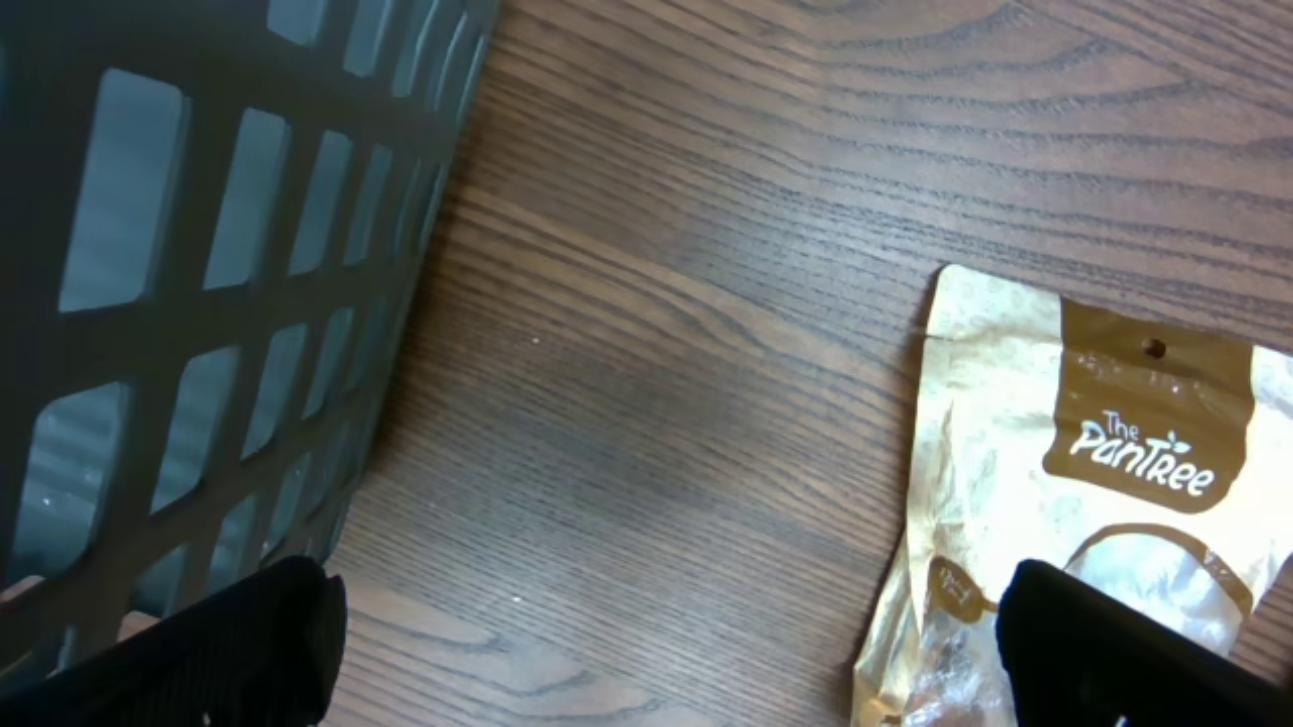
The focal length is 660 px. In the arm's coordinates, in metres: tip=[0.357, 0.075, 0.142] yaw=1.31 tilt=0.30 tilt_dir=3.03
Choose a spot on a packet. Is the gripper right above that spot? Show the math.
Packet: at (1102, 447)
Where the gripper would land: (665, 389)
Offset right in the picture ≈ 0.153 m
Offset up in the picture ≈ -0.016 m
Picture right, in the arm's axes = (cos(yaw), sin(yaw)) = (cos(1.31), sin(1.31)) = (0.258, 0.966)
Picture up, in the arm's axes = (-sin(yaw), cos(yaw)) = (-0.966, 0.258)
Move = offset right × picture right + offset up × picture up = 0.153 × (0.258, 0.966) + (-0.016) × (-0.966, 0.258) = (0.055, 0.144) m
Goal = tip + move = (0.357, 0.075) + (0.055, 0.144) = (0.412, 0.219) m
Distance to move = √(0.055² + 0.144²) = 0.154 m
Lined up (within 0.02 m)? 0.154 ≥ 0.02, so no
